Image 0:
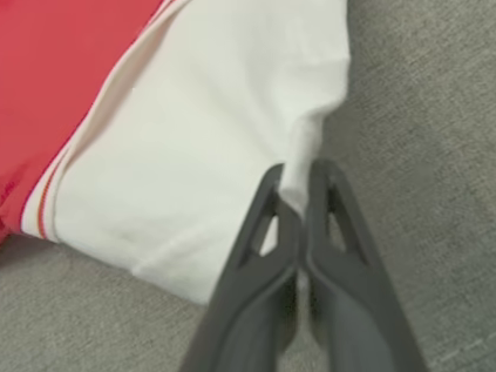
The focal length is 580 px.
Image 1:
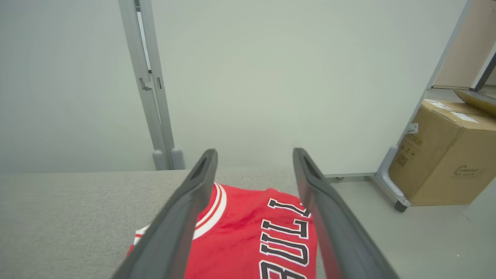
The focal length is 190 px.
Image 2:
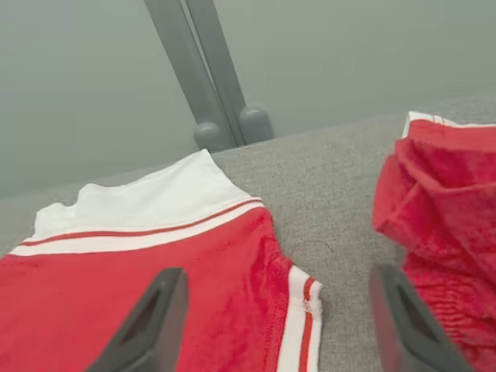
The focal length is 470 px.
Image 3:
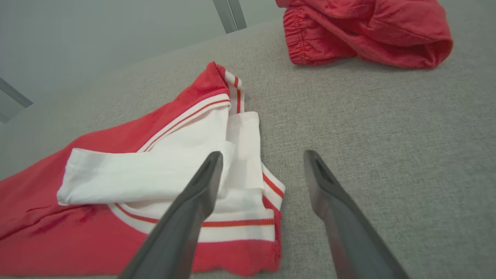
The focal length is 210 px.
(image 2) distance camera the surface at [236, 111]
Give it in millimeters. 579 millimeters.
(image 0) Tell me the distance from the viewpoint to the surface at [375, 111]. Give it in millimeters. 152 millimeters.
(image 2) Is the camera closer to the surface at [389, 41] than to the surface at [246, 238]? No.
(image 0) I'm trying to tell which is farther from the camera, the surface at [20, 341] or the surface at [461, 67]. The surface at [20, 341].
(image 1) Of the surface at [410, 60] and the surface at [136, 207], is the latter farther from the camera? No.
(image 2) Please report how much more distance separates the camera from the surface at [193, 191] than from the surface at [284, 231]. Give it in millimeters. 41 millimeters.
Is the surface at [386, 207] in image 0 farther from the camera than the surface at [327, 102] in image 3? No.
